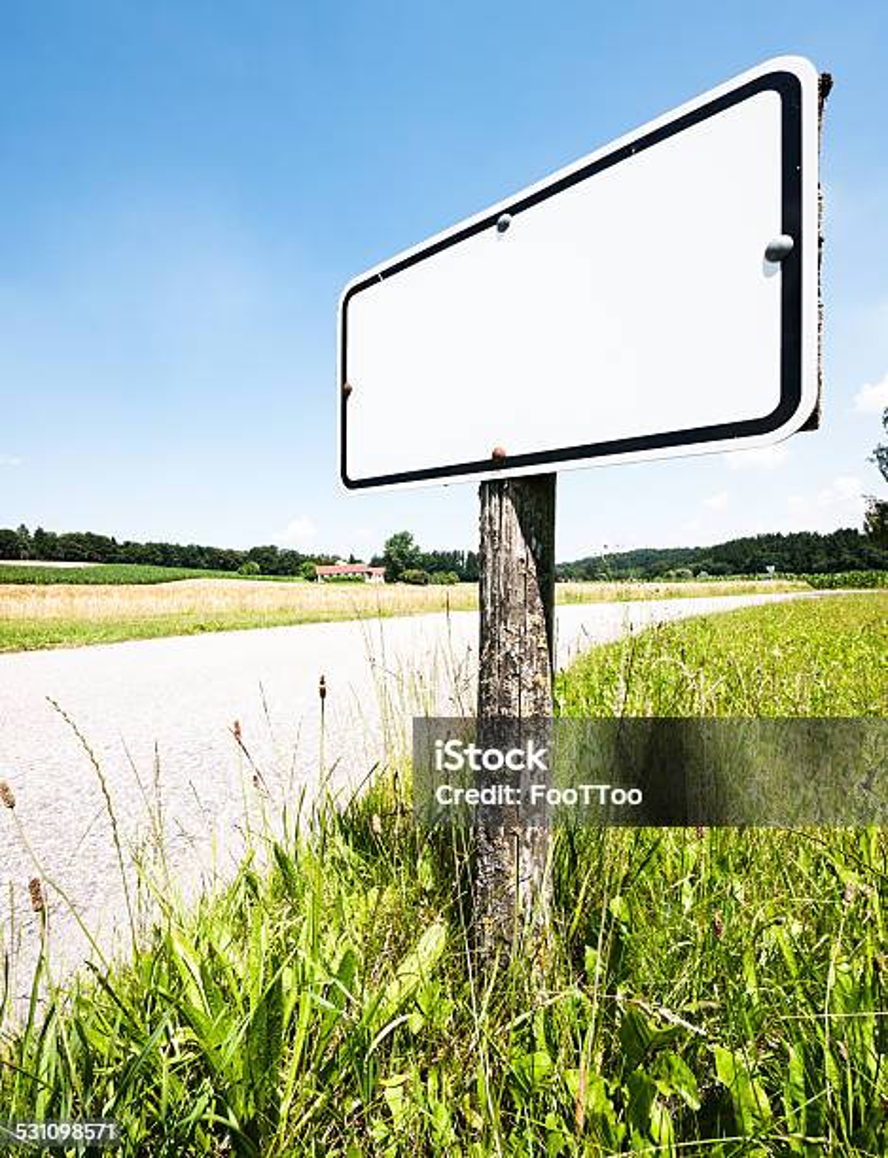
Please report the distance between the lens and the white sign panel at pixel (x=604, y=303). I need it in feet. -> 4.2
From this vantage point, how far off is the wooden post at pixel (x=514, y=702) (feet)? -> 5.0
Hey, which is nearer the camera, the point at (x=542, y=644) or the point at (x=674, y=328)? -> point at (x=674, y=328)
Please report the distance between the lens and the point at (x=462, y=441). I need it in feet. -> 4.9
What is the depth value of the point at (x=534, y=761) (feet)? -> 5.0
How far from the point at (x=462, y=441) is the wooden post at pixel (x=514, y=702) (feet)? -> 1.6
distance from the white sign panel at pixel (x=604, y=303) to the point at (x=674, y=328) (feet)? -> 0.5
